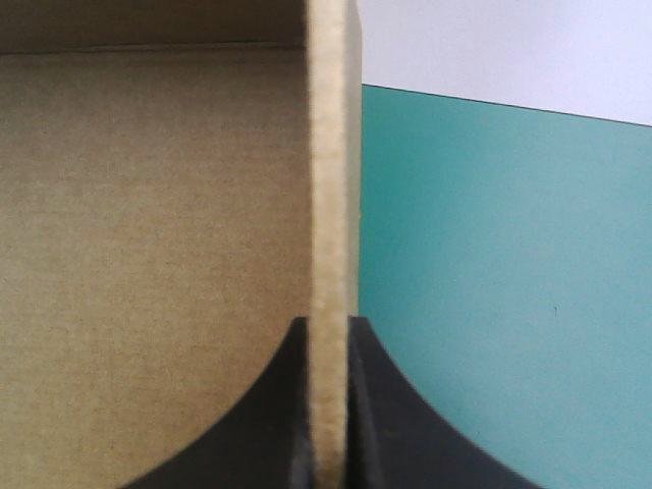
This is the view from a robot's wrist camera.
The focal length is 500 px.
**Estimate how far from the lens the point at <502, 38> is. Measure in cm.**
59.8 cm

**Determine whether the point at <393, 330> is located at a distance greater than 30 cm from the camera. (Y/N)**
Y

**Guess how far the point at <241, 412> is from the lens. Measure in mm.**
79 mm

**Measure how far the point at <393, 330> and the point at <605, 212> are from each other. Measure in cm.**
22.4 cm

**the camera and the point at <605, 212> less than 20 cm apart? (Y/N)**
N

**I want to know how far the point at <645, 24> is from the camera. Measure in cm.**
55.8 cm

